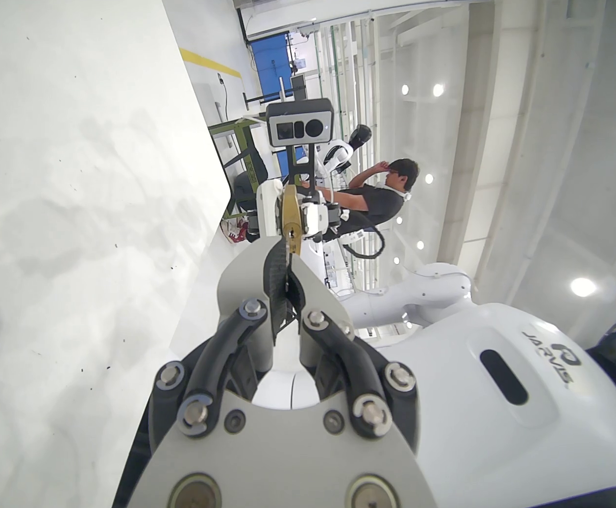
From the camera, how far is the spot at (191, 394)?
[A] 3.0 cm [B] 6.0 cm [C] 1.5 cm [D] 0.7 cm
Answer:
[B] 6.0 cm
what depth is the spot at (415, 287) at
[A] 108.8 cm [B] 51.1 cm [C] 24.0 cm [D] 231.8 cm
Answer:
[B] 51.1 cm
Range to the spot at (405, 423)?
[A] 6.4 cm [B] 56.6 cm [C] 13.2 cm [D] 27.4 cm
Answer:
[A] 6.4 cm
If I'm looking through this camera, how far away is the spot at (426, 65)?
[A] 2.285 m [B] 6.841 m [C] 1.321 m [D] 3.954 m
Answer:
[D] 3.954 m
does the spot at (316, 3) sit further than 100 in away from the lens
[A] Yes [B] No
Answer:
[A] Yes
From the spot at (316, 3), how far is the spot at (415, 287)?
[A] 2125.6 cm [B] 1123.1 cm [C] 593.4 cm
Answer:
[C] 593.4 cm
